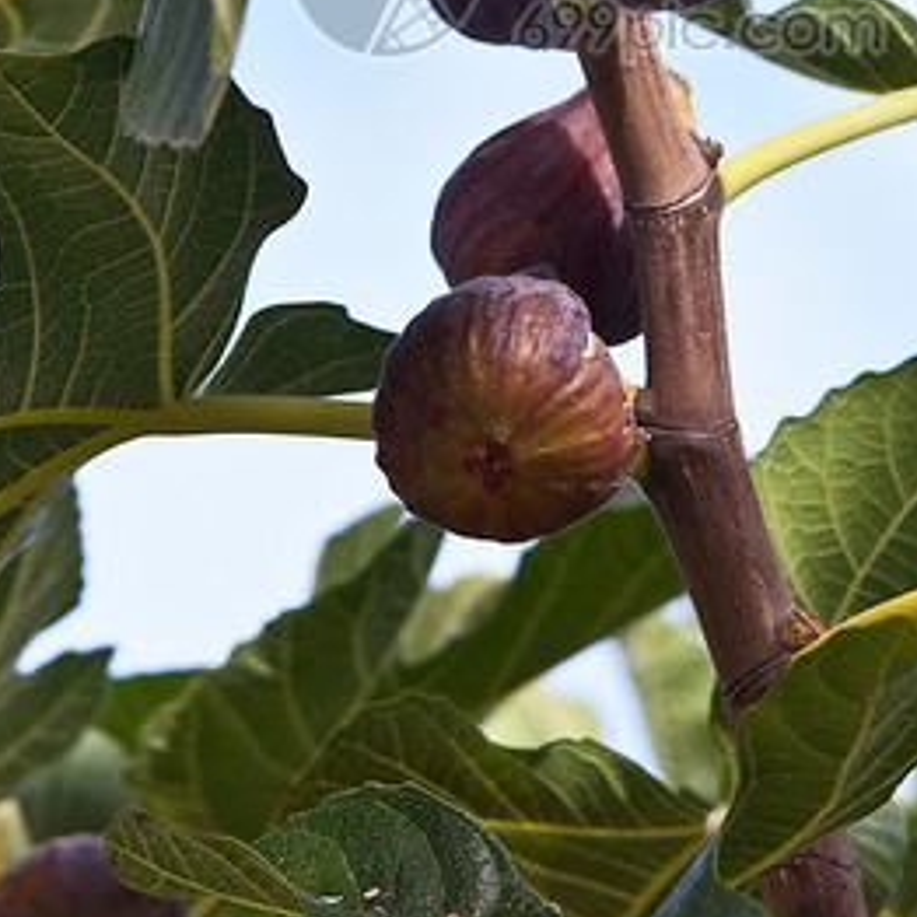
Input: Can you measure the spot at pixel [670, 271] to the ripe fig at [502, 411]? Report lengths in inches. Digits only.
Output: 1.9
Input: How much distance separates the camera from the spot at pixel [183, 285]? Report lengths in inches. Digits only.
Output: 25.8
Input: For this image, determine the depth of the ripe fig at [502, 411]. Report lengths in inches. Digits only.
Output: 22.8
